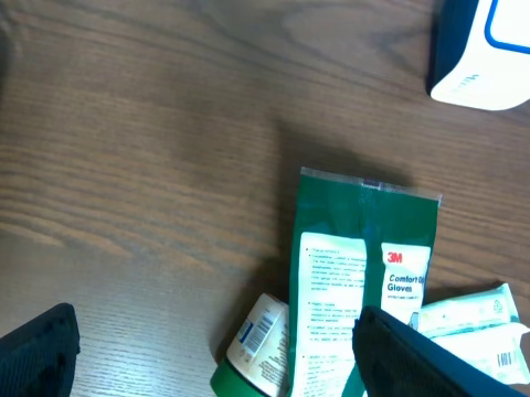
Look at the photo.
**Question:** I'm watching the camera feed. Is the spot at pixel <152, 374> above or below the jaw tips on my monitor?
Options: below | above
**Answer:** below

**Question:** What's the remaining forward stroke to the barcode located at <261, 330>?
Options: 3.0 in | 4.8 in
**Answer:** 4.8 in

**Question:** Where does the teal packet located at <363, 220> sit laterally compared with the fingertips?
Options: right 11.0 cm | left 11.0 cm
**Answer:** right 11.0 cm

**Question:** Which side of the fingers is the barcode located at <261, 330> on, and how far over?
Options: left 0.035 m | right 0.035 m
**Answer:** right 0.035 m

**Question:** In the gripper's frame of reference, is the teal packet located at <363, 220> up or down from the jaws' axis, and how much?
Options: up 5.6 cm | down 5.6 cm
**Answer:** down 5.6 cm

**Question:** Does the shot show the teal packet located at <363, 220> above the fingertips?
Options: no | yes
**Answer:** yes

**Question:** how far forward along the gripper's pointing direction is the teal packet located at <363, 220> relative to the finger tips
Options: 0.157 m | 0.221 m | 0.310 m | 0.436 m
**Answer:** 0.157 m

